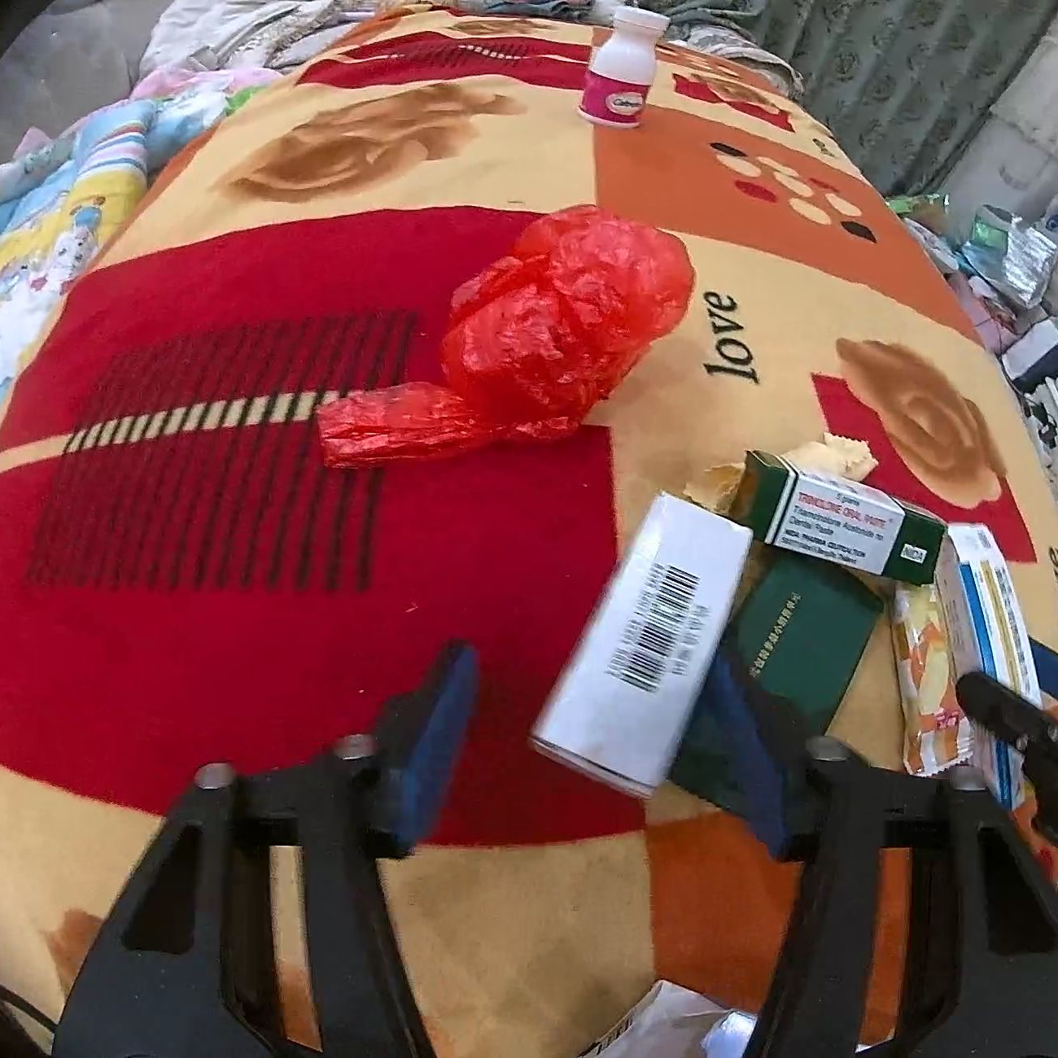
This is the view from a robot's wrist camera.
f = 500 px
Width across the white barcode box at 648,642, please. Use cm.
2.9 centimeters.
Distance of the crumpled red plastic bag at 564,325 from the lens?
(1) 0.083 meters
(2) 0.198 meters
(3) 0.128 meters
3
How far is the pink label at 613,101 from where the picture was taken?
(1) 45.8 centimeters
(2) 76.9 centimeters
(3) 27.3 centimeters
3
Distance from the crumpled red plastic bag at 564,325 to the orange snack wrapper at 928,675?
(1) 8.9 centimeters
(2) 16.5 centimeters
2
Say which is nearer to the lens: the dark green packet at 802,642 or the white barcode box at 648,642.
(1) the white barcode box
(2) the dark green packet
1
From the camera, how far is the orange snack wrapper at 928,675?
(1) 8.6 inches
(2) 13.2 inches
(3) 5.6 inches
3
